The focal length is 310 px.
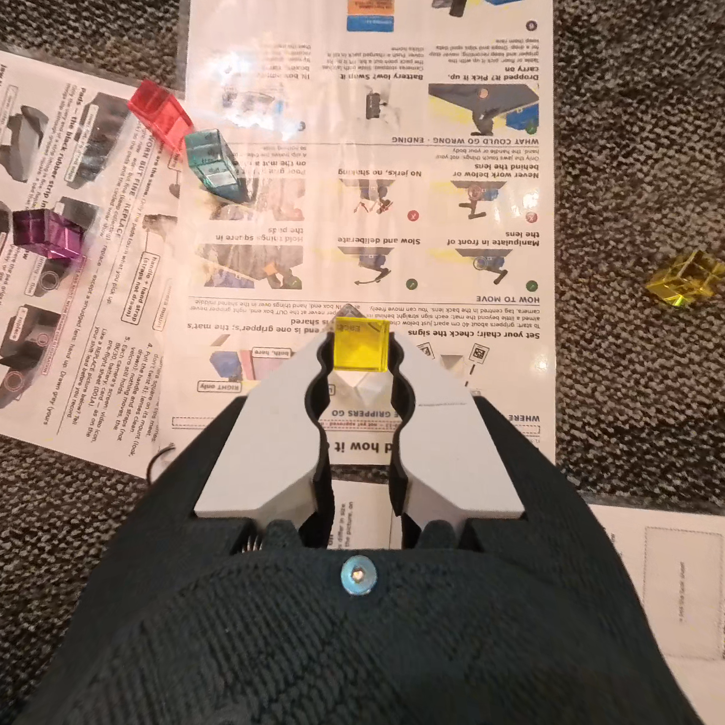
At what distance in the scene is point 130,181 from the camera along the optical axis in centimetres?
23.5

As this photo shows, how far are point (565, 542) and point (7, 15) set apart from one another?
483mm

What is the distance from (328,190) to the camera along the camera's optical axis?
232mm

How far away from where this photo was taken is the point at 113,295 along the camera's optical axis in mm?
230

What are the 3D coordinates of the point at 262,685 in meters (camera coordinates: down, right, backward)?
(0.042, -0.013, -0.040)

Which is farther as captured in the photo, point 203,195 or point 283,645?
point 203,195

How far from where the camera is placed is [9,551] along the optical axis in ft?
0.73

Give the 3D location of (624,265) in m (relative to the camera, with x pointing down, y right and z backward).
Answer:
(-0.073, 0.193, -0.226)

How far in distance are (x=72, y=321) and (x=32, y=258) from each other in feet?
0.19

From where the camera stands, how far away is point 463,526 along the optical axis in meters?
0.06

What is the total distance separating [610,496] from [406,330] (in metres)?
0.19

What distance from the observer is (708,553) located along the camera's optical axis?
0.696 ft

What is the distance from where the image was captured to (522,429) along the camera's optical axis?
0.723 feet

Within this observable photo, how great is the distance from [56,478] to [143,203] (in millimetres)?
214

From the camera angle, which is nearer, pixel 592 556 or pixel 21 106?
pixel 592 556

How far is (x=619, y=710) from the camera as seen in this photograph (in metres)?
0.04

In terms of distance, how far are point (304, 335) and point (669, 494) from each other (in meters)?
0.28

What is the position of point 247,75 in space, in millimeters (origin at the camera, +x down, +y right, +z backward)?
(-224, -89, -238)

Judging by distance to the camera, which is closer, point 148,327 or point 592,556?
point 592,556

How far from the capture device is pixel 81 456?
223 mm

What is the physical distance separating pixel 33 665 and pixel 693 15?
68.5 cm
